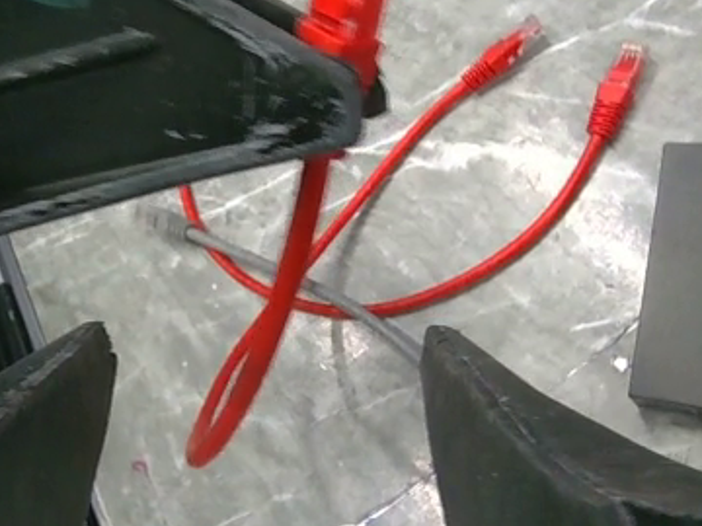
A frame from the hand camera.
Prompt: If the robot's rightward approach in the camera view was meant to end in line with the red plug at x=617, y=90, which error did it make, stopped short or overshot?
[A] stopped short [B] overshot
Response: A

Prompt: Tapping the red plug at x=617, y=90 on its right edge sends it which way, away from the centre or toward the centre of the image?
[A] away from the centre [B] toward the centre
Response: B

